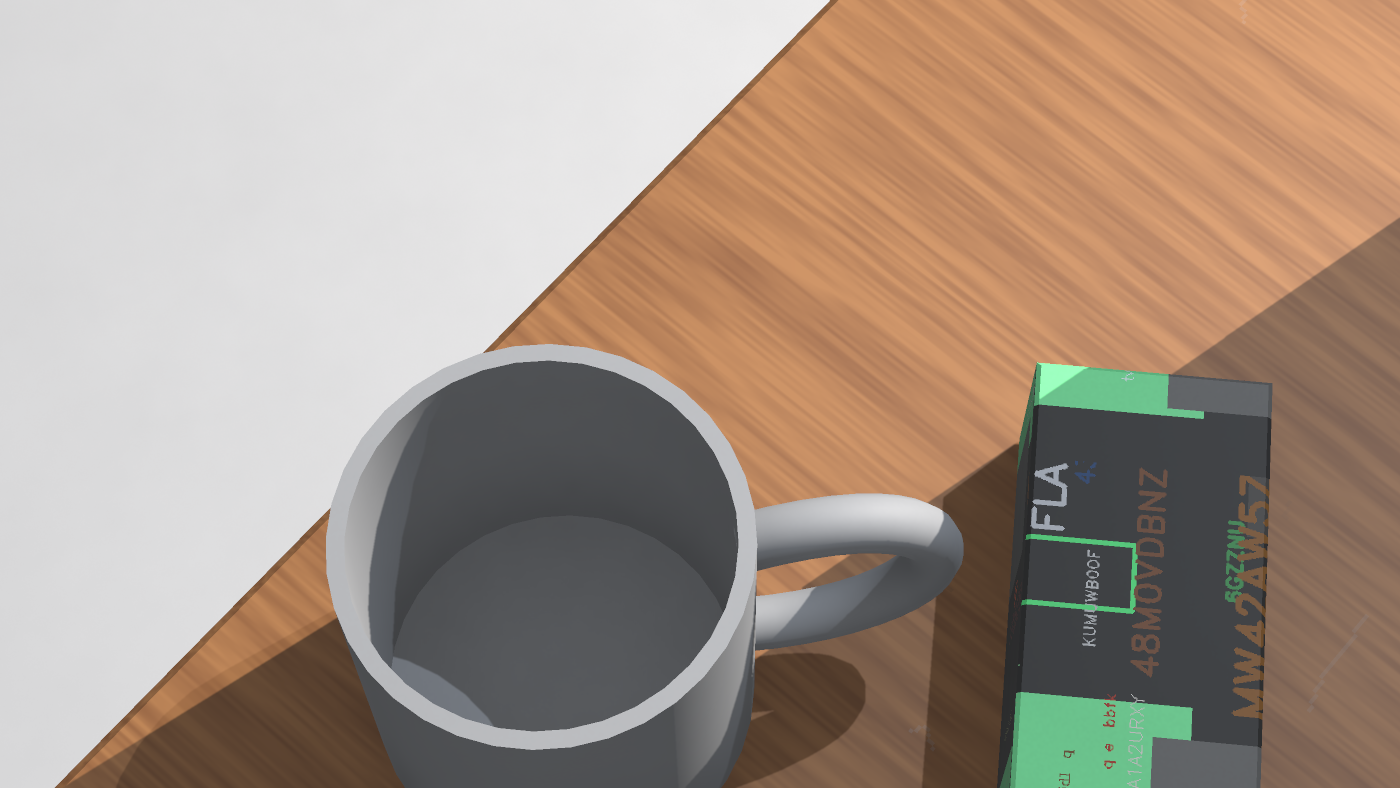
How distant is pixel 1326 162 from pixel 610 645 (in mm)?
173

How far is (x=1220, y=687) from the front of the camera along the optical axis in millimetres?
525

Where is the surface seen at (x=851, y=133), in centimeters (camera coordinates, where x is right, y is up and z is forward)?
(3.0, 5.2, 61.0)

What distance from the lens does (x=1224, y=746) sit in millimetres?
521

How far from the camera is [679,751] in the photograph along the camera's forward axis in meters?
0.510

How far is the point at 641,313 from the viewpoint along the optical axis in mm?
595

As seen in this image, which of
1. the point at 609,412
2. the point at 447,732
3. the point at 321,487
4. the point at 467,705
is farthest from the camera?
the point at 321,487

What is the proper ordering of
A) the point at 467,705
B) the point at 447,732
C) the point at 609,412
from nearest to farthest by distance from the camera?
the point at 447,732, the point at 609,412, the point at 467,705

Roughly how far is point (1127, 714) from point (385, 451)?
5.26 inches

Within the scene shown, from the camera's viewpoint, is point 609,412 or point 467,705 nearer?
point 609,412

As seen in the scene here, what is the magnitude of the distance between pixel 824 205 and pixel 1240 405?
0.100 metres

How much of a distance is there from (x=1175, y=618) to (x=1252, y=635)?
13 millimetres

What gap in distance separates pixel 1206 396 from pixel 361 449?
152 mm

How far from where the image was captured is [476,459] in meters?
0.540

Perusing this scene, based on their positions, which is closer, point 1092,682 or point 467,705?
point 1092,682

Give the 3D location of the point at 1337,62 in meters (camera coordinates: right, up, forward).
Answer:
(0.128, 0.066, 0.615)

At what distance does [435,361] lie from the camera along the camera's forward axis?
61.83 inches

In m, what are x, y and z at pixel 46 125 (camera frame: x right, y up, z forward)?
(-0.346, 0.142, 1.626)

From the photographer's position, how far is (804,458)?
0.583m

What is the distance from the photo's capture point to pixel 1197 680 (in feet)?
1.725

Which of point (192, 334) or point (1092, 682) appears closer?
point (1092, 682)

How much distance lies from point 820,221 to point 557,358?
109 mm

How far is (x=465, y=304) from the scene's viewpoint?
1.583 m
